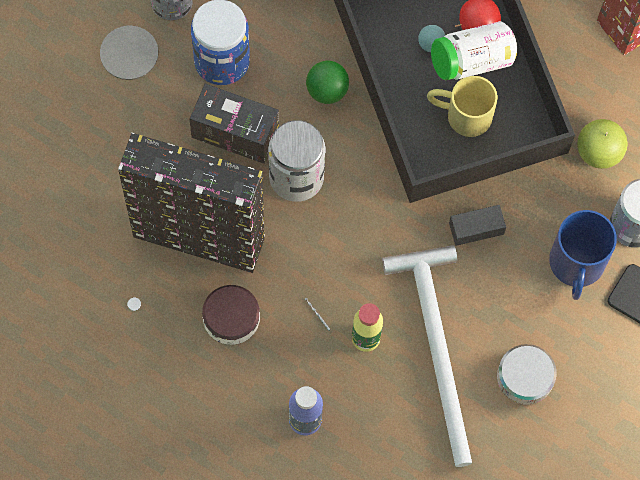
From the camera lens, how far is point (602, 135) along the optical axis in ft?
9.887

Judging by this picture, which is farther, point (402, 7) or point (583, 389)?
point (402, 7)

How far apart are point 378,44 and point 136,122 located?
15.68 inches

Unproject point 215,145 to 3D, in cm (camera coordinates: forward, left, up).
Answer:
(306.8, 16.1, 14.5)

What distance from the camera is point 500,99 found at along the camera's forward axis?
310.2 cm

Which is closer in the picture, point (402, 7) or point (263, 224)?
point (263, 224)

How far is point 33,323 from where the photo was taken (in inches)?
117.18

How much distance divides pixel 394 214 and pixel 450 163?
12.0 centimetres

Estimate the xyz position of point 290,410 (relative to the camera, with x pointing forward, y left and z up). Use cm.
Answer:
(284.4, 4.2, -24.3)

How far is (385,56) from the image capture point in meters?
3.123

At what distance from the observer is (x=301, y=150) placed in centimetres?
292.5

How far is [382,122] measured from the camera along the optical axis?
3064mm

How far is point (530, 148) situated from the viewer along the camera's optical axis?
9.840ft

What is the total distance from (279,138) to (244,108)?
0.354ft

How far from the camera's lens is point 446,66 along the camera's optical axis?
299.6 cm

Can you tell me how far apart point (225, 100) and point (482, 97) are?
0.401 metres

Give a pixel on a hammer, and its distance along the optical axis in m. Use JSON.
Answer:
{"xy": [436, 337], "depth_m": 2.953}
